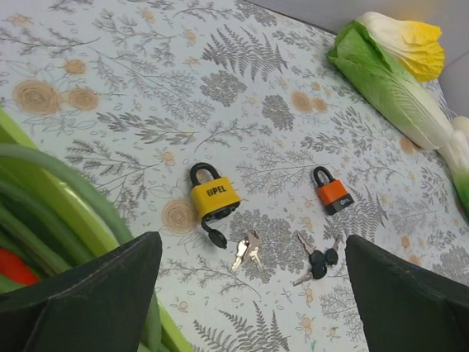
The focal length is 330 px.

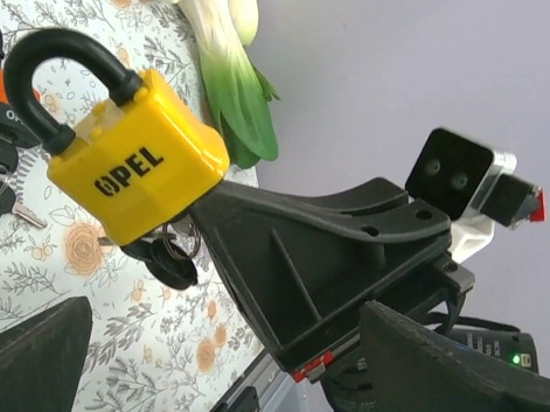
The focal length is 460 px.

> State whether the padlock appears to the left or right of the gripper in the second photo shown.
Left
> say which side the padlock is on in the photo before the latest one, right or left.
Right
